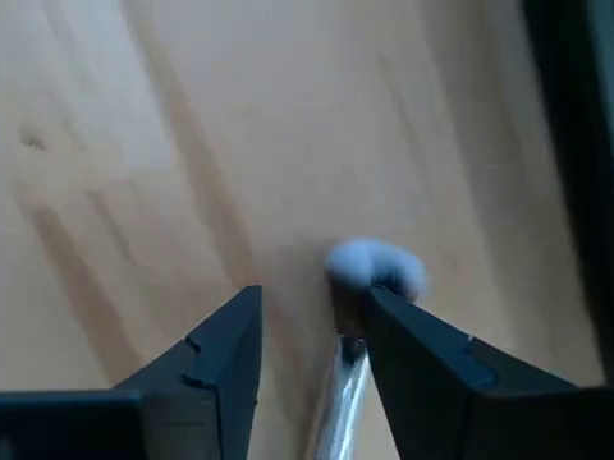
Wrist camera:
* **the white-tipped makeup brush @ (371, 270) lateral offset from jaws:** Right by 1.3 cm
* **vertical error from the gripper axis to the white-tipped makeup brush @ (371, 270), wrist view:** Up by 0.7 cm
